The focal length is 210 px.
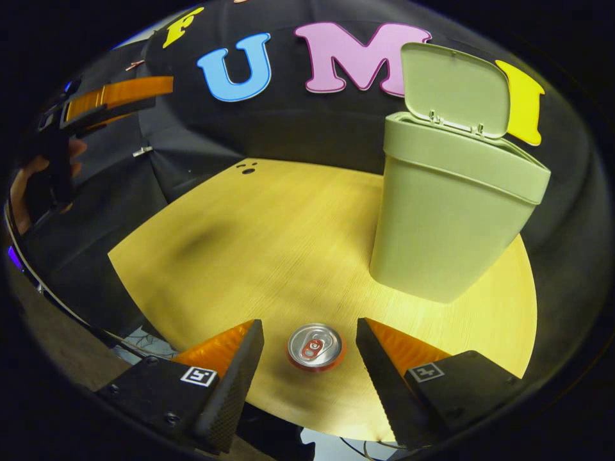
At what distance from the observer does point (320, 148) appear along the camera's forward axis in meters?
0.667

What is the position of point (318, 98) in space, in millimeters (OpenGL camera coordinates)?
(32, 439, -485)

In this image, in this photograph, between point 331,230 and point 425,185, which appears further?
point 331,230

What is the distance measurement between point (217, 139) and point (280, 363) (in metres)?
0.990

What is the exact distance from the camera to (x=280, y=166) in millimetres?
783

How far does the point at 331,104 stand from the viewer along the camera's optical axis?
488mm

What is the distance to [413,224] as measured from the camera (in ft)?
0.730

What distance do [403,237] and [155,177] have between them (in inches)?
43.18

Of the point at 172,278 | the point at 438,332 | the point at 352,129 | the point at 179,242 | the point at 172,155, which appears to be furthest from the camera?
the point at 172,155

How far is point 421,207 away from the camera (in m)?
0.201

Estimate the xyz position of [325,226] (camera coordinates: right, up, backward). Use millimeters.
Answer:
(40, 10, -452)

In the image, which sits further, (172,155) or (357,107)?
(172,155)

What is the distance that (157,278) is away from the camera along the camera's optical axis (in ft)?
1.148

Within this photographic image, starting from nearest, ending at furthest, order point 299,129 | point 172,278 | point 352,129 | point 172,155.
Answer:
point 172,278 < point 352,129 < point 299,129 < point 172,155

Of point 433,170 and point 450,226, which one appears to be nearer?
point 433,170

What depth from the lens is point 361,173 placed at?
68.0cm

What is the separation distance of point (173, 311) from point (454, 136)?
0.477 meters

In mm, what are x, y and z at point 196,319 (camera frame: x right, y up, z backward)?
(-183, -165, -276)

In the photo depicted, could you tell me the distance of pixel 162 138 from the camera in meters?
0.712

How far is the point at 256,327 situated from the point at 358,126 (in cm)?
60.7

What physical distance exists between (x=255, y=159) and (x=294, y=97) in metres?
0.420

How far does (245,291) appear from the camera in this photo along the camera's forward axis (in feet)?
1.065

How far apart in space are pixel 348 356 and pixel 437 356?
0.186 m
